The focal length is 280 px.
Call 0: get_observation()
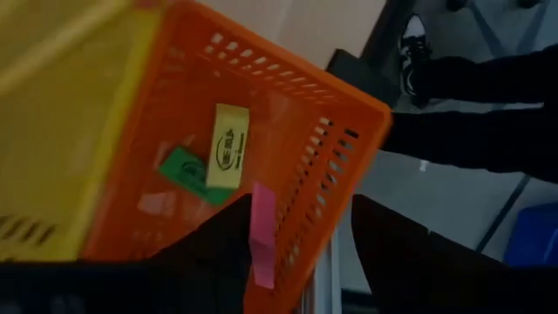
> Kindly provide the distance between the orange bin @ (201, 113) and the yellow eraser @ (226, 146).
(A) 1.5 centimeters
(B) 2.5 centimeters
B
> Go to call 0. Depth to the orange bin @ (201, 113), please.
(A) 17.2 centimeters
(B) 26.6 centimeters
A
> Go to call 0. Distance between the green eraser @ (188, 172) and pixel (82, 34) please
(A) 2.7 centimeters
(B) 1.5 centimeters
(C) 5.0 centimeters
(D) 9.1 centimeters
D
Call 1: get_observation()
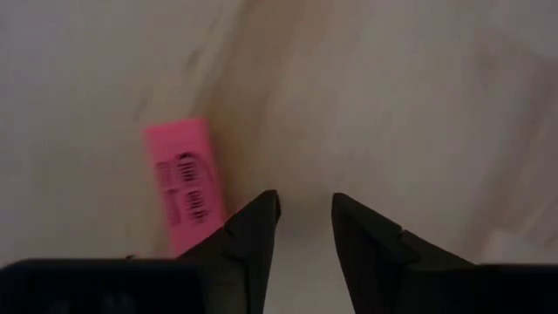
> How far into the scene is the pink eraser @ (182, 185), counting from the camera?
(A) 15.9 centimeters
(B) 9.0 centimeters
B
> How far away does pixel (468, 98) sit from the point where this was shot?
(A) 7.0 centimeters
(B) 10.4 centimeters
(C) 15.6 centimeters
B
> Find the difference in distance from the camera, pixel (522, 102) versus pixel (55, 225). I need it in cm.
2.1 centimeters
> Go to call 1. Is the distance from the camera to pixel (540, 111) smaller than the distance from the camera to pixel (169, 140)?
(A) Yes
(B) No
B
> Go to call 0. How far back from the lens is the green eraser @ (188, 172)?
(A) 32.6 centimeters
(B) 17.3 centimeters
B
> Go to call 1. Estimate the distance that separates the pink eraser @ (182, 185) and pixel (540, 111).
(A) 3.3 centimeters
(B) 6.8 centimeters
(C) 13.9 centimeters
C
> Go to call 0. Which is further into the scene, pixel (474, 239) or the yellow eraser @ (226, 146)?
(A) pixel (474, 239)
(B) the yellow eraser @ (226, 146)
A
